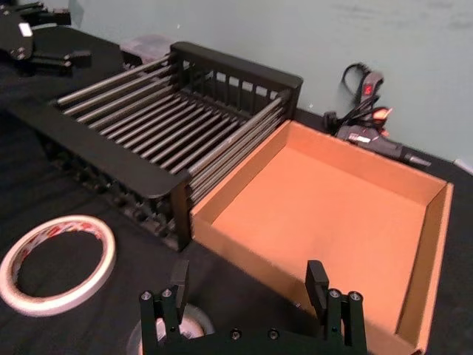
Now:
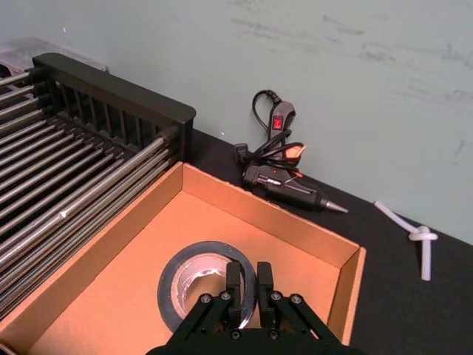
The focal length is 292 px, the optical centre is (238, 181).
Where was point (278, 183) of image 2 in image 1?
[367, 139]
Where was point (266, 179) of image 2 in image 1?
[356, 136]
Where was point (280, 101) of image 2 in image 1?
[369, 72]
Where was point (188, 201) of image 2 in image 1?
[292, 154]
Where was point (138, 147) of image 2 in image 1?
[249, 112]
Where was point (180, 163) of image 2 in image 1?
[288, 121]
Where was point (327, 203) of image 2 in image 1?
[411, 157]
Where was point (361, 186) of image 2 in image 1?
[442, 145]
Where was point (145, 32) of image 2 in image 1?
[251, 21]
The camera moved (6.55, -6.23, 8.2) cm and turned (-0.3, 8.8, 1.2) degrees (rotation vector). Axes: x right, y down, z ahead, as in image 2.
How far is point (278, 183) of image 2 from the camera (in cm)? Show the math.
Match in image 1: (367, 139)
Lens distortion: small
With the camera's turn undone = (367, 139) rotated by (0.3, -8.8, -1.2) degrees = (316, 138)
Parallax in y = 138 - 183 = -45 px
Pixels from centre = 138 - 181 = -43 px
Depth = (focal length × move down - pixels from centre × move ahead) / parallax = (292 × (-6.23) - (-43) × 8.2) / (-45) = (-1819.16 - (-352.6)) / (-45) = -1466.56 / (-45) = 32.6 cm
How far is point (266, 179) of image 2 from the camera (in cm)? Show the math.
Match in image 1: (356, 136)
Lens distortion: small
With the camera's turn undone = (356, 136) rotated by (0.3, -8.8, -1.2) degrees = (306, 135)
Parallax in y = 135 - 179 = -44 px
Pixels from centre = 135 - 181 = -46 px
Depth = (focal length × move down - pixels from centre × move ahead) / parallax = (292 × (-6.23) - (-46) × 8.2) / (-44) = (-1819.16 - (-377.2)) / (-44) = -1441.96 / (-44) = 32.8 cm
